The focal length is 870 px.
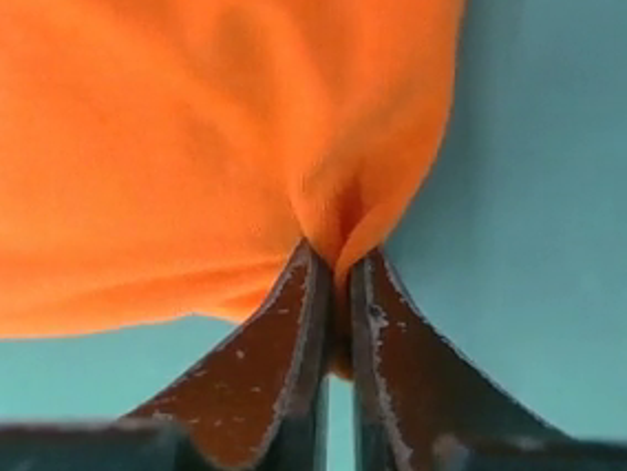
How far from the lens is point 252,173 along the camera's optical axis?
0.139m

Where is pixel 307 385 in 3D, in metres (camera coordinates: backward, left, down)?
(-0.088, 0.000, 0.015)

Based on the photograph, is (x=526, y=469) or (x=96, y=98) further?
(x=96, y=98)

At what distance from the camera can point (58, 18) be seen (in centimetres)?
13.1

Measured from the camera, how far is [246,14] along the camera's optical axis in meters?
0.126

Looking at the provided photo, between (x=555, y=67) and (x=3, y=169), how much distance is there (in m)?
0.090

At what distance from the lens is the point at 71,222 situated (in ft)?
0.481

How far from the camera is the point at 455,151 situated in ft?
0.457

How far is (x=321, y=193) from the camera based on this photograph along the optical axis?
136 millimetres

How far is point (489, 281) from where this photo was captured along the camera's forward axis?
15.2 cm

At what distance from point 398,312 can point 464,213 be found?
1.69 inches

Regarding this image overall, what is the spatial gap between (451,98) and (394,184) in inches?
0.65

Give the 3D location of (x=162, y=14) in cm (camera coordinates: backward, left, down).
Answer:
(-12.9, 2.3, -3.3)

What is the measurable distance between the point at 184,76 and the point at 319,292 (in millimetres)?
42

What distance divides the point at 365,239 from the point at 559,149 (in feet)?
0.112

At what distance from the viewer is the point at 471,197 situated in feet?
0.471

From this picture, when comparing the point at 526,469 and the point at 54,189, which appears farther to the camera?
the point at 54,189

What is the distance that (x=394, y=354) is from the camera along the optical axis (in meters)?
0.095

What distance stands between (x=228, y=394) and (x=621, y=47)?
79 millimetres

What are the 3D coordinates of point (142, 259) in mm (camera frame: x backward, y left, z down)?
(-149, 29, 4)
